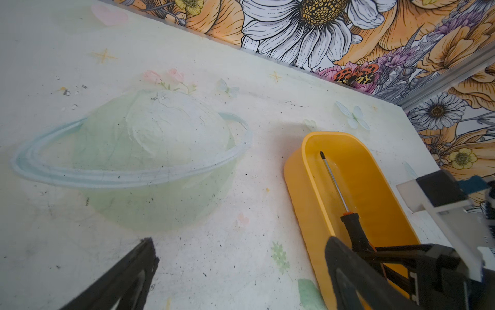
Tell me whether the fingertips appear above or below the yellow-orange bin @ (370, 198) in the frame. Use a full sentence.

The fingertips appear below the yellow-orange bin @ (370, 198) in the frame.

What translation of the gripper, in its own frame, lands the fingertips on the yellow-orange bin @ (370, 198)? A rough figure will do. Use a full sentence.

Measured from the fingertips in the gripper frame, the yellow-orange bin @ (370, 198) lies 9 inches right, 5 inches down and 7 inches forward.

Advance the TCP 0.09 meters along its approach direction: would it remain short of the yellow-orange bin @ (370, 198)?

Yes.

